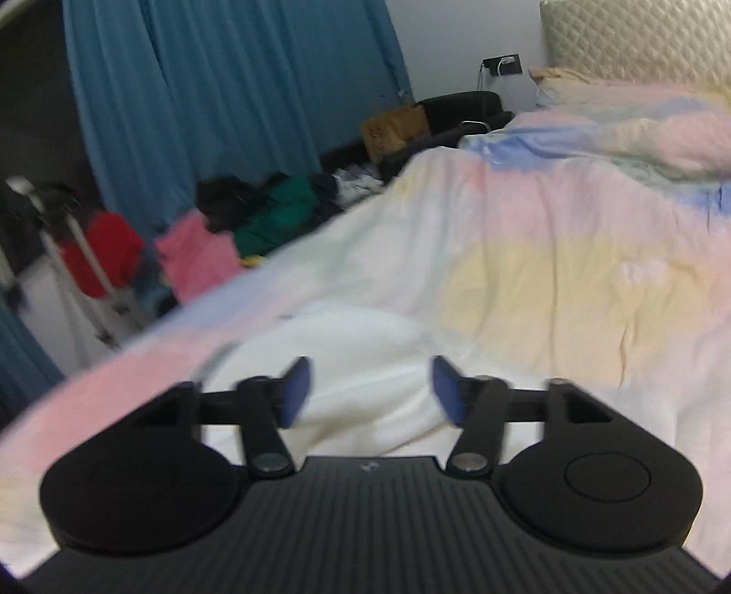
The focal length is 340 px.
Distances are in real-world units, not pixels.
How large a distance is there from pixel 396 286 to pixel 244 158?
54.86 inches

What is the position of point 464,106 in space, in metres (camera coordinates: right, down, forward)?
(0.411, -0.804, 1.310)

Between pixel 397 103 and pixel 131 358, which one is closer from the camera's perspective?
pixel 131 358

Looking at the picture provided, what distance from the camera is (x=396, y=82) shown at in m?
1.65

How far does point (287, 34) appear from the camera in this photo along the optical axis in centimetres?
129.5

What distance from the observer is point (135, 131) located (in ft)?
3.73

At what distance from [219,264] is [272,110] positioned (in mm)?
848

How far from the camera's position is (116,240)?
1011 mm

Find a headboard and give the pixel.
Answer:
(640,41)

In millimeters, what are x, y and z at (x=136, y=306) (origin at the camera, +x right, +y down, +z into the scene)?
(-1000, 81, 1190)

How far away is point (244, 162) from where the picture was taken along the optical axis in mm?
1485

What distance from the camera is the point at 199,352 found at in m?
0.40

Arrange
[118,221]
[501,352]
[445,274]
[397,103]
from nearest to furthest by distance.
[501,352] → [445,274] → [118,221] → [397,103]

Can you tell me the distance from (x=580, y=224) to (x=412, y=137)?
121.6 cm

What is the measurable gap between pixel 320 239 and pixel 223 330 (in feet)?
0.73

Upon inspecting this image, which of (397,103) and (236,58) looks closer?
(236,58)

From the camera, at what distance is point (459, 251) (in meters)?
0.42

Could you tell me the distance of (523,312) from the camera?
0.32 metres
